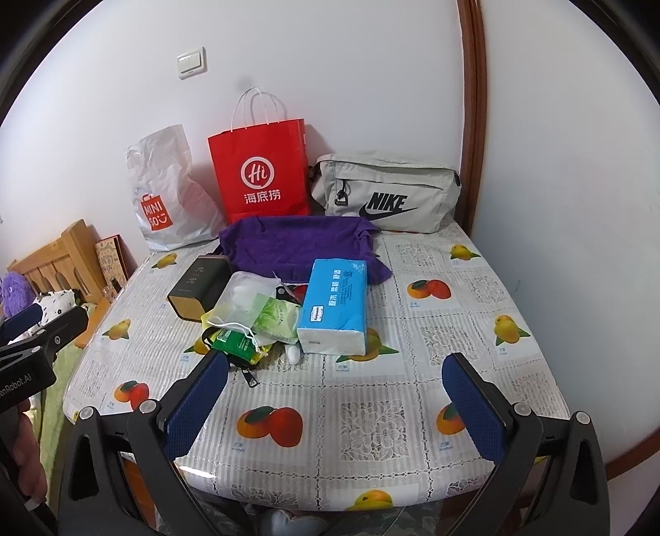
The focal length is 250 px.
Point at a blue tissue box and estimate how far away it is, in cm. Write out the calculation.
Location: (333, 319)
Edge pixels: (303, 306), (365, 307)
Size in pixels = √((365 − 303)² + (307 − 306)²) = 62 px
Physical size ≈ 8.6 cm
Depth = focal length × physical size / size in pixels = 250 × 8.6 / 62 = 34.7 cm
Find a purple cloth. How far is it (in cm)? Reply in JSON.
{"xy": [285, 246], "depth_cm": 57.5}
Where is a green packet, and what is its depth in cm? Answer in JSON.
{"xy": [234, 343], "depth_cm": 31.3}
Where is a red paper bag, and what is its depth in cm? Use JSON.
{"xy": [260, 162], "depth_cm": 55.5}
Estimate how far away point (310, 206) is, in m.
0.669
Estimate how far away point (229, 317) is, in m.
0.333
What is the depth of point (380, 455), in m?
0.233
